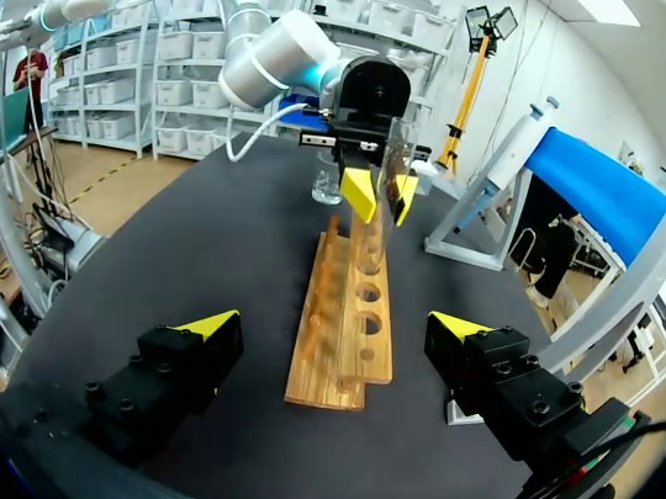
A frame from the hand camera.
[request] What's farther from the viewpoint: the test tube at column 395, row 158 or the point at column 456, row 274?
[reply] It would be the point at column 456, row 274.
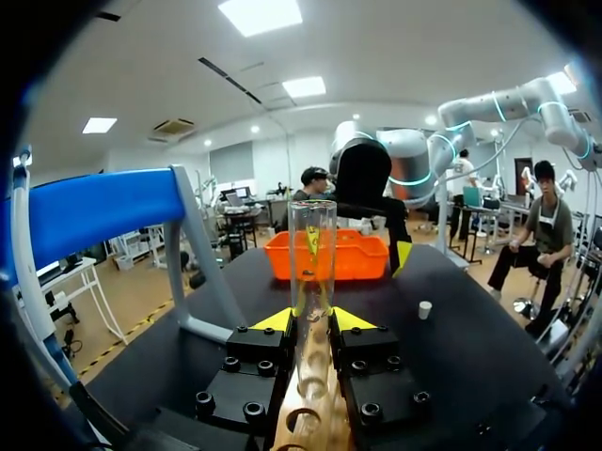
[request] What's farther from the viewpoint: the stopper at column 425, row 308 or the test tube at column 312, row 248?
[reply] It would be the stopper.
